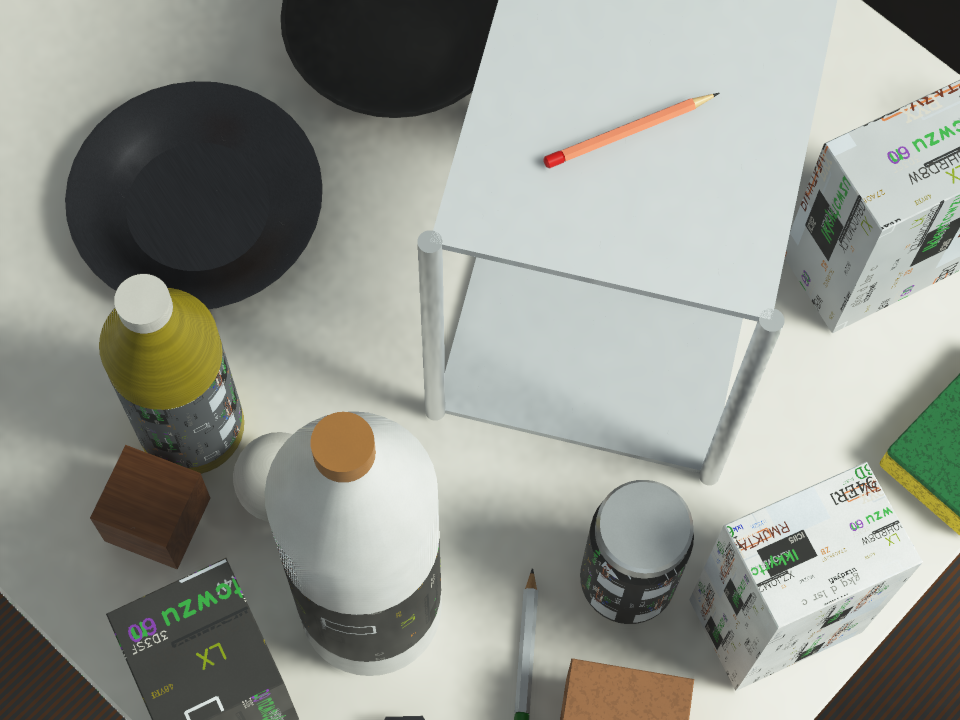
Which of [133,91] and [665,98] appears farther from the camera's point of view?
[133,91]

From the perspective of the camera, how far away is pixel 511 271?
1.239 metres

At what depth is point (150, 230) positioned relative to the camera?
49.21 inches

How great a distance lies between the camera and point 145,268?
1234 mm

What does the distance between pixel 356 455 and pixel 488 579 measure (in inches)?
12.56

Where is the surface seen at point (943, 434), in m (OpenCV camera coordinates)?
(0.293, 0.047, 1.175)

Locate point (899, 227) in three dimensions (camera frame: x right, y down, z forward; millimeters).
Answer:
(247, -78, 1096)

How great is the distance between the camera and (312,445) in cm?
87.0

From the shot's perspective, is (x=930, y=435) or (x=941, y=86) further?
(x=941, y=86)

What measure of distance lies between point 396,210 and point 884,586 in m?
0.431

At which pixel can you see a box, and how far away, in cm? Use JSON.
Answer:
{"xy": [881, 211], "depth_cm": 109.1}

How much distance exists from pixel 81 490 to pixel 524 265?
1.234 feet

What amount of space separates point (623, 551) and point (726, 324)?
0.233 metres

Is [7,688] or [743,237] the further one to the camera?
[7,688]

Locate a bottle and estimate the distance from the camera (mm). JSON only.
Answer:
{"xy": [171, 374], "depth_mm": 1051}

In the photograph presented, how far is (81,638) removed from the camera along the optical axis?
115.1 cm

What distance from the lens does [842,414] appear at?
121.1cm

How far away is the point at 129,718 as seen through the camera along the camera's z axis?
1.133m

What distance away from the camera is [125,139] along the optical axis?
4.147 feet
